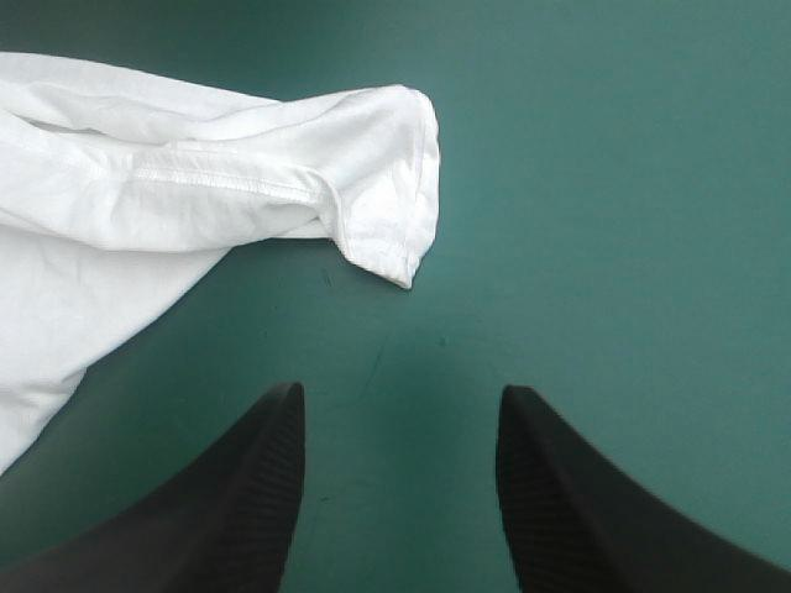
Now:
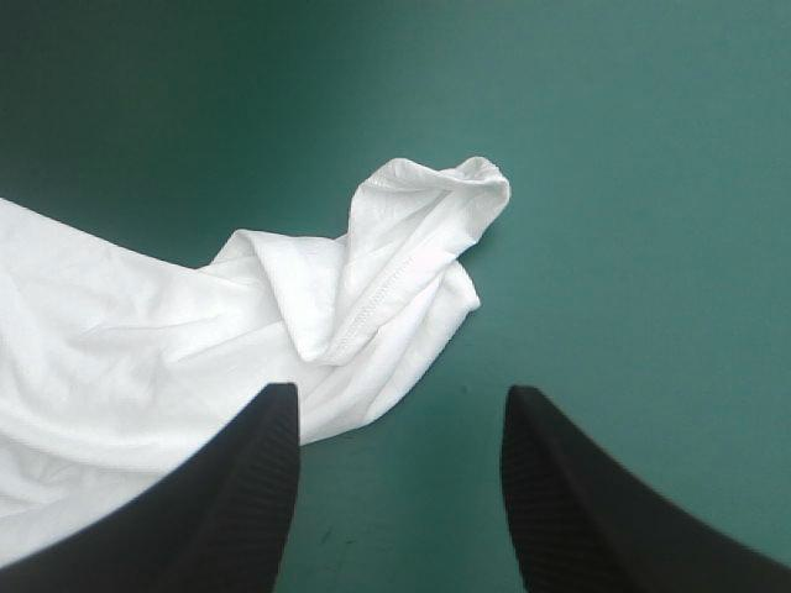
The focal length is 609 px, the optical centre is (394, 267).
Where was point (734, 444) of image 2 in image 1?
[717, 395]
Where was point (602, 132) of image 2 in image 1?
[584, 77]
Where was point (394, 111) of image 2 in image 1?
[367, 56]
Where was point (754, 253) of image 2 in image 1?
[739, 201]
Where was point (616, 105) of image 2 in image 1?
[598, 49]
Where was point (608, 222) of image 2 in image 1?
[590, 171]
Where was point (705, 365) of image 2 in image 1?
[688, 315]
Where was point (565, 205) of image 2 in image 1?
[545, 153]
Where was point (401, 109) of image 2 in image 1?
[373, 53]
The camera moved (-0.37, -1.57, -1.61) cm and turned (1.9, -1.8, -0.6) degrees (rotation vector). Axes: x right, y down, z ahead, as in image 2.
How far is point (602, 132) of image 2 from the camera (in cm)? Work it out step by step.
Same point in image 1: (584, 77)
Lens distortion: small
With the camera's turn undone = (584, 77) rotated by (-1.9, 1.8, 0.6) degrees = (605, 99)
Parallax in y = 99 - 132 = -33 px
Pixels from centre = 99 - 267 = -168 px
Depth = (focal length * move down - pixels from centre * move ahead) / parallax = (609 * (-1.57) - (-168) * (-1.61)) / (-33) = (-956.13 - 270.48) / (-33) = -1226.61 / (-33) = 37.2 cm
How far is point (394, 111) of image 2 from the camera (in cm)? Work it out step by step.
Same point in image 1: (367, 56)
Lens distortion: small
With the camera's turn undone = (367, 56) rotated by (-1.9, 1.8, 0.6) degrees = (388, 78)
Parallax in y = 78 - 111 = -33 px
Pixels from centre = 78 - 267 = -189 px
Depth = (focal length * move down - pixels from centre * move ahead) / parallax = (609 * (-1.57) - (-189) * (-1.61)) / (-33) = (-956.13 - 304.29) / (-33) = -1260.42 / (-33) = 38.2 cm
